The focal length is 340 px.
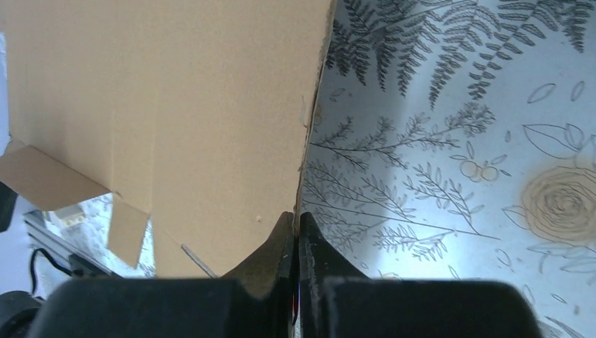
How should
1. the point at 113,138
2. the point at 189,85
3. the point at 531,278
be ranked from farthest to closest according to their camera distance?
the point at 113,138 → the point at 189,85 → the point at 531,278

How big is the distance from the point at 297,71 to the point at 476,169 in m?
0.113

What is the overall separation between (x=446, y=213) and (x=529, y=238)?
0.143ft

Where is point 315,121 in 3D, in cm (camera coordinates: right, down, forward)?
(1.2, -3.3, 23.4)

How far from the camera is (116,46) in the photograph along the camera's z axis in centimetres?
27.5

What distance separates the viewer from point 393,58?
0.195 meters

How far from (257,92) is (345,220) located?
0.108m

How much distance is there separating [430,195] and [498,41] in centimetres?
8.9

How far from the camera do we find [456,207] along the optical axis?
0.195 m

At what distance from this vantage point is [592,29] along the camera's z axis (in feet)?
0.474

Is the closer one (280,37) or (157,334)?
(157,334)

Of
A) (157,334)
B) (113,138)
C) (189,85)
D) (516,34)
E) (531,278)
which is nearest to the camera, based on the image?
(157,334)

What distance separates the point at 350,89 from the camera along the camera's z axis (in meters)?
0.214

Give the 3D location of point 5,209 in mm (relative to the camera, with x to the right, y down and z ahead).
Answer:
(-324, 45, 365)

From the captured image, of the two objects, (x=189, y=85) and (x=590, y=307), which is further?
(x=189, y=85)

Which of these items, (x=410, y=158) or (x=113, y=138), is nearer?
(x=410, y=158)

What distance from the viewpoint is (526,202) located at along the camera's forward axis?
0.174 m

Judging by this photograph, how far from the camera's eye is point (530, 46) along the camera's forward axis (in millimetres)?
157

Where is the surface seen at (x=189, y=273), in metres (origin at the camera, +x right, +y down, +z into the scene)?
(-0.093, 0.089, 0.282)

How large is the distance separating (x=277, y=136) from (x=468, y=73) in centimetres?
10.9

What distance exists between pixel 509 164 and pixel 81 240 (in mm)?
603

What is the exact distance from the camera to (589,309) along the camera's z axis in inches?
6.68

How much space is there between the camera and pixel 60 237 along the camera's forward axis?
23.44 inches
